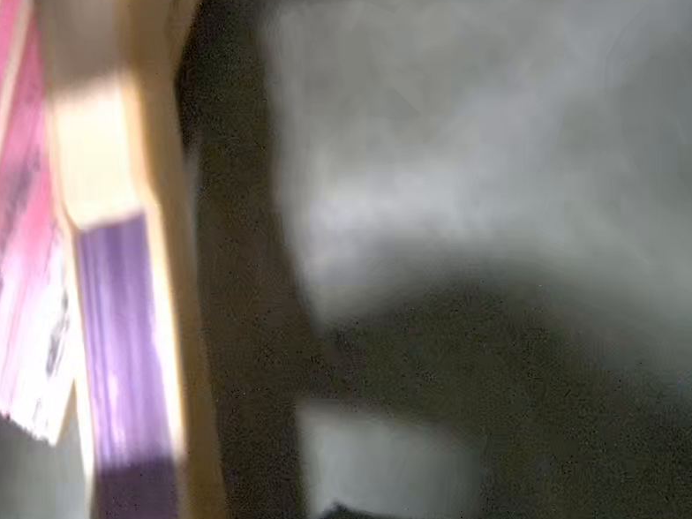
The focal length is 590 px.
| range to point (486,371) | 8.7cm |
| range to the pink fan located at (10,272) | 13.1cm |
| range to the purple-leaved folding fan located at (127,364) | 9.0cm |
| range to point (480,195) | 8.8cm |
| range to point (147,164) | 8.9cm |
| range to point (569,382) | 8.2cm |
